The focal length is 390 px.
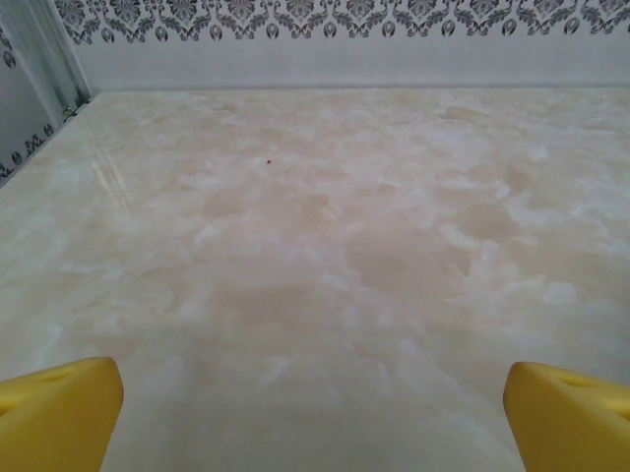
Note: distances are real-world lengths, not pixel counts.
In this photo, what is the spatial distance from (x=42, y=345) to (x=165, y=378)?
0.230 feet

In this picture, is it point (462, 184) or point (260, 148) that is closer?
point (462, 184)

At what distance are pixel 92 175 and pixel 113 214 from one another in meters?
0.06

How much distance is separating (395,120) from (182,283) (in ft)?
0.76

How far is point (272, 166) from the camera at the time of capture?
11.73 inches

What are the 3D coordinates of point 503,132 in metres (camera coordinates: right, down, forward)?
(0.163, -0.090, 0.321)

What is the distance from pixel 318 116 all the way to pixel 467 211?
0.17m

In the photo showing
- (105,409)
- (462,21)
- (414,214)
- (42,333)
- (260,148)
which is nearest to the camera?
(105,409)

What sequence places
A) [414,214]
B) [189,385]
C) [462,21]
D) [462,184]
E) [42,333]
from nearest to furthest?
[189,385] < [42,333] < [414,214] < [462,184] < [462,21]

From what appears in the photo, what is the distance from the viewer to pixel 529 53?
0.40 meters

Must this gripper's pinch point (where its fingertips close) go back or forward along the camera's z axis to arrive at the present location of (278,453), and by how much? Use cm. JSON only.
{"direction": "forward", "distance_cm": 5.9}

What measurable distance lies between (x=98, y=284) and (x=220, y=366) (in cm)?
9.4

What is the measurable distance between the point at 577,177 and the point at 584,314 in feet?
0.41

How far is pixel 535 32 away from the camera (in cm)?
38.5

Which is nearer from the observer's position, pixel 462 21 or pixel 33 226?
pixel 33 226

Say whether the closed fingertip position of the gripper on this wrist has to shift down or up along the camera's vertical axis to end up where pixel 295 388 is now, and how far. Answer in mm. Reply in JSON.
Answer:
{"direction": "down", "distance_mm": 32}

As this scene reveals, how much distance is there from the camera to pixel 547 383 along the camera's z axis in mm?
78

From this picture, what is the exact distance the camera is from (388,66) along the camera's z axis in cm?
41.5

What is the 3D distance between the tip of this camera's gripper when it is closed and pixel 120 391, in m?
0.05

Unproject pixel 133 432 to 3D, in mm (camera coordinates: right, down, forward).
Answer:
(-73, 81, 161)

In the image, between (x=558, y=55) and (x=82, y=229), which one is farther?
(x=558, y=55)

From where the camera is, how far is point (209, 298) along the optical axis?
209 millimetres

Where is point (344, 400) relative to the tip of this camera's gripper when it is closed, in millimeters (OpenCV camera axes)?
(15, 36, 73)

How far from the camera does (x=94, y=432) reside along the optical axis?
85 mm

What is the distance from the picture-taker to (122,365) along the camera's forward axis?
0.601 ft

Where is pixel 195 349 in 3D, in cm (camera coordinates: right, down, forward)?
(-5.5, 5.4, 18.8)

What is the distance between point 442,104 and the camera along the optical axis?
14.15 inches
